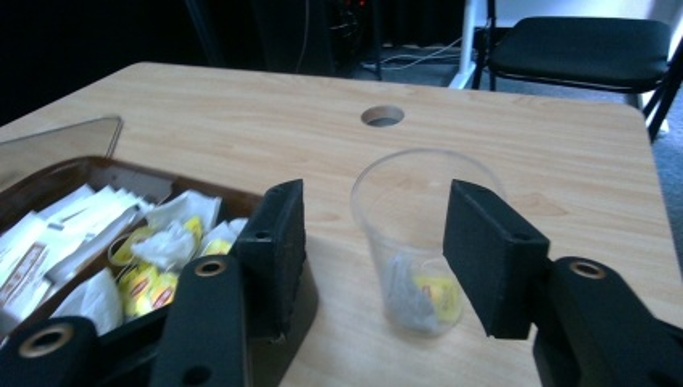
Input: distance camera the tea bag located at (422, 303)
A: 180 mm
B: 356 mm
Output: A
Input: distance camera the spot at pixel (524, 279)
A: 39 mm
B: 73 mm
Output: B
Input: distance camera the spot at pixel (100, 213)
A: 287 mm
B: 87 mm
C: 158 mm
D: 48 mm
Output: A
